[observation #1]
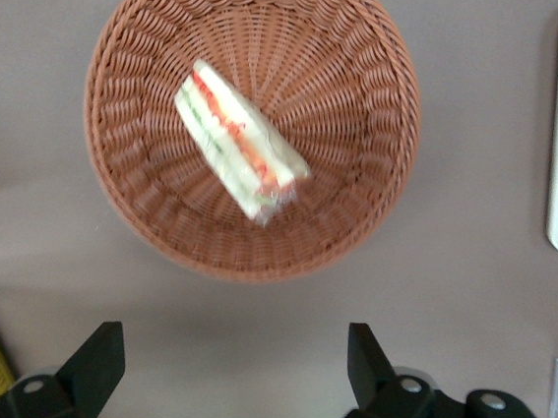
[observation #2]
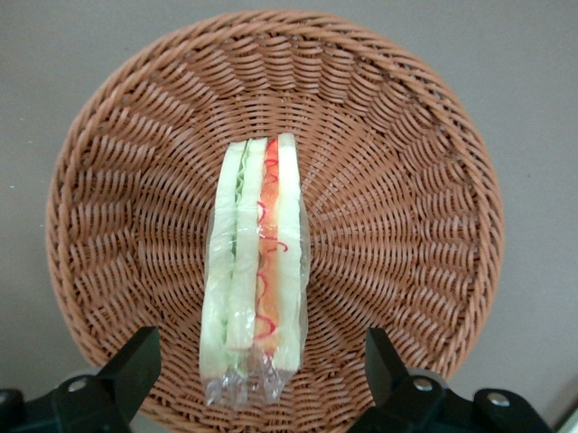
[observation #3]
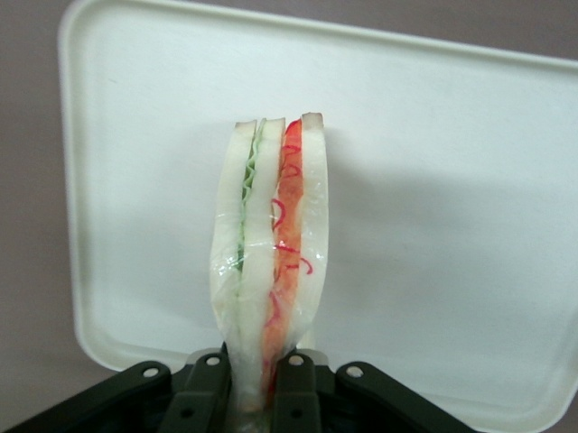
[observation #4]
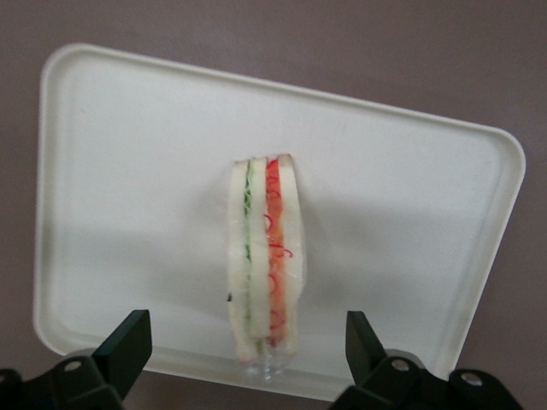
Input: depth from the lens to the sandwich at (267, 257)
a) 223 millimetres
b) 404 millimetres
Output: a) 223 millimetres
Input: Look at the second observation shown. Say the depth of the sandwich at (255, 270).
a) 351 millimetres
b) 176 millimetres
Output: b) 176 millimetres
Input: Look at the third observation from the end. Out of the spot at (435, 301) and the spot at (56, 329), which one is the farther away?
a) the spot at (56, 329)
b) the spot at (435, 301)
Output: a) the spot at (56, 329)
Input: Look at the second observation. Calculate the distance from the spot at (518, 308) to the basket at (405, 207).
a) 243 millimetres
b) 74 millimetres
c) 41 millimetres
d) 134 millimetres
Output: d) 134 millimetres
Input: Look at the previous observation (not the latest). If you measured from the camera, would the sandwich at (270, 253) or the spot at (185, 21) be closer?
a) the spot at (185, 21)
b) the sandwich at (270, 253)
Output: b) the sandwich at (270, 253)
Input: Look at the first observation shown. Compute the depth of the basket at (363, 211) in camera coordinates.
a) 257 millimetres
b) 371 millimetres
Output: b) 371 millimetres
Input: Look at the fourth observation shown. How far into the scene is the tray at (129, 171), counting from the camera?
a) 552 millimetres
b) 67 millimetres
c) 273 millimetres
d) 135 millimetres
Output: c) 273 millimetres
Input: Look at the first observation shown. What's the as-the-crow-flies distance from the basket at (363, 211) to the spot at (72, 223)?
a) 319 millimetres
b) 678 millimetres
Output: a) 319 millimetres
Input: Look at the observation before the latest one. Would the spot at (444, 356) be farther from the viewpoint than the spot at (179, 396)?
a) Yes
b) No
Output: a) Yes
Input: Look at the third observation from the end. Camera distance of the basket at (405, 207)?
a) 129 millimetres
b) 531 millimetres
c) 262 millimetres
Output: c) 262 millimetres
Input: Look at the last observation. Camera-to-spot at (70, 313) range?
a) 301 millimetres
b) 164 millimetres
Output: a) 301 millimetres
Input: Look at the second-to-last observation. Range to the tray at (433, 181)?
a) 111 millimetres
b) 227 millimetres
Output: b) 227 millimetres
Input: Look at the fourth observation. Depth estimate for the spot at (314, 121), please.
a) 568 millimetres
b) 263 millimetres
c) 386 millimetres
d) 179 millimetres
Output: b) 263 millimetres
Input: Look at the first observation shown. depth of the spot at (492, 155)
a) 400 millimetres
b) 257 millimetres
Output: a) 400 millimetres
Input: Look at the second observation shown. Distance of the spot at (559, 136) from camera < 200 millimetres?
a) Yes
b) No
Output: b) No
